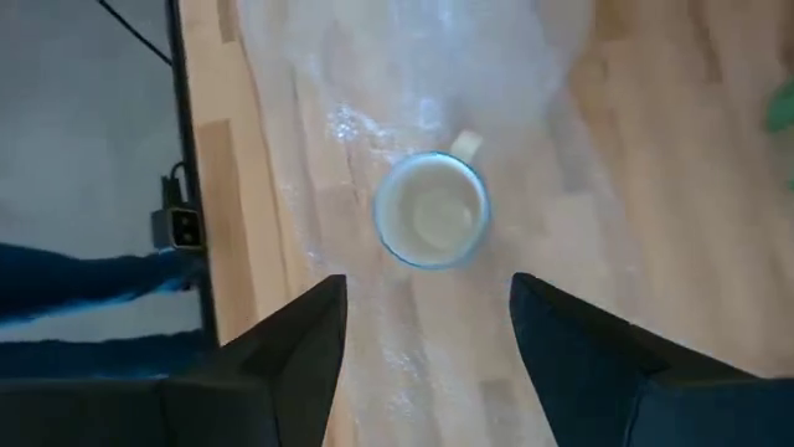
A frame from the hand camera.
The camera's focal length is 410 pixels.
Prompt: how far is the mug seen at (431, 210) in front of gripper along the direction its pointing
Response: Approx. 28.6 cm.

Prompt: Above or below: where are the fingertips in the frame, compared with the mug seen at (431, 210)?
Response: Below.

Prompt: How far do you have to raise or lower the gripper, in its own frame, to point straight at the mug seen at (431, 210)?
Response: Down 7.1 cm.

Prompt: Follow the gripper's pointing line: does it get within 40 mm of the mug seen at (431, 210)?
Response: no

